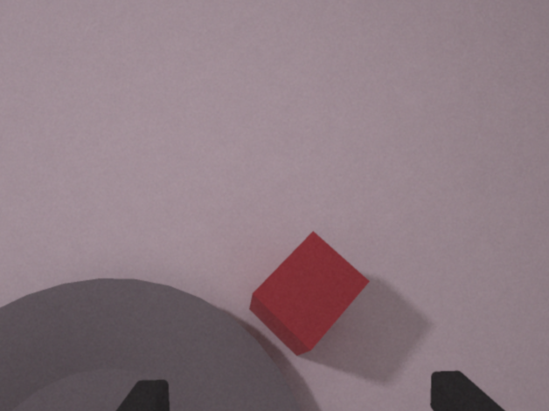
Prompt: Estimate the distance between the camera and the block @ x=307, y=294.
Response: Approximately 20.9 centimeters.

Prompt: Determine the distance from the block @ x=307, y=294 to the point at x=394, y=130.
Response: Approximately 16.5 centimeters.

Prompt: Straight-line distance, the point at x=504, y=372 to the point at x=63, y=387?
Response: Approximately 25.7 centimeters.

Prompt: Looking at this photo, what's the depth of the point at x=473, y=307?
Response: Approximately 26.6 centimeters.

